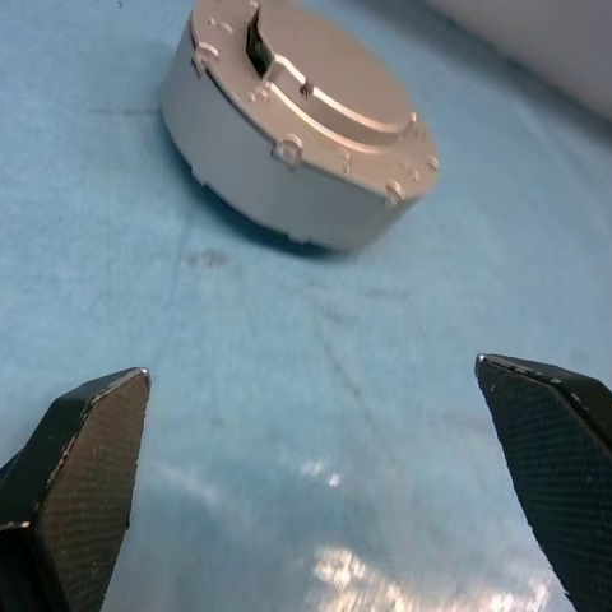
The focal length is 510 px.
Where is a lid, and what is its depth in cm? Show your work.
Pixel: (329, 79)
Opposite edges: (179, 42), (411, 204)
Span in pixels = sqrt((411 - 179)^2 + (204 - 42)^2) = 283 px
Real span: about 9.1 cm
Distance = focal length * real span / span in pixels = 510 * 9.1 / 283 = 16.4 cm
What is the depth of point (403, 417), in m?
0.157
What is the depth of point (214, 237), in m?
0.163
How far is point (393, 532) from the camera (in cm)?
13.4
